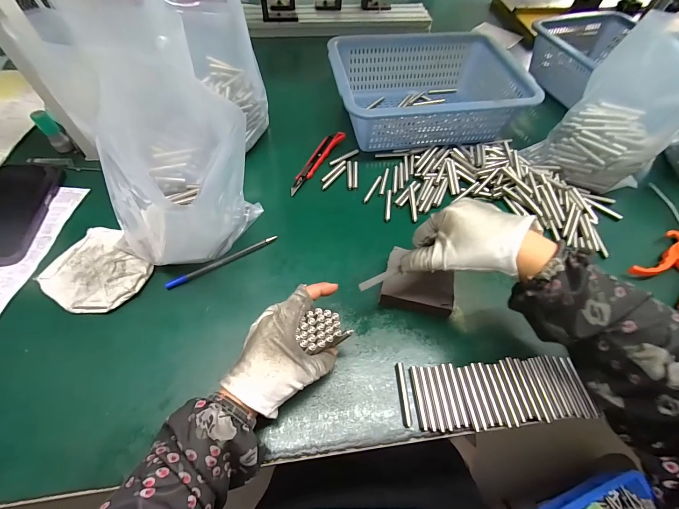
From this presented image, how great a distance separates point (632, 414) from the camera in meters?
0.23

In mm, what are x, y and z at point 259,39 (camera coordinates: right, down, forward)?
(-194, -519, 766)

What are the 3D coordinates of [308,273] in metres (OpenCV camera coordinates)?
(-0.039, 0.024, 0.396)

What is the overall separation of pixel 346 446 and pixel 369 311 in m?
0.14

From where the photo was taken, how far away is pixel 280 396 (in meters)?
0.27

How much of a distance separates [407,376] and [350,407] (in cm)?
6.6

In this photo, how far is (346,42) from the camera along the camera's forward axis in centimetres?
56.2

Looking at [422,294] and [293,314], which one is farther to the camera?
[422,294]

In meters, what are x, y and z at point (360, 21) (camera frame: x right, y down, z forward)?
(0.053, -0.592, 0.806)

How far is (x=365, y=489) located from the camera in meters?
0.48

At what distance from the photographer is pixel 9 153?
49.3cm

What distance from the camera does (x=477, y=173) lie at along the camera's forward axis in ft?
1.59

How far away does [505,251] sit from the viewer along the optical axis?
25.9 centimetres

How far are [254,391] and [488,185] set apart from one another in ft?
1.41

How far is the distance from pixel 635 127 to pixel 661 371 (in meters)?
0.40

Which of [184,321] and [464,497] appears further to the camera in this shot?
[464,497]

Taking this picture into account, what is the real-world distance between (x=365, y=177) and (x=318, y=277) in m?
0.19

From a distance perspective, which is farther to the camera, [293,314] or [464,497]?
[464,497]

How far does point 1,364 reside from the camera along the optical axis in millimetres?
324

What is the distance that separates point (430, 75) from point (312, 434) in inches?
25.51

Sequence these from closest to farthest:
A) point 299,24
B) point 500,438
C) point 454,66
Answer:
point 454,66, point 299,24, point 500,438

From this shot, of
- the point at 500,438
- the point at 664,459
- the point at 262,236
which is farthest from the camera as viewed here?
the point at 500,438

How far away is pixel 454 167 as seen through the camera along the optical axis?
49.7cm
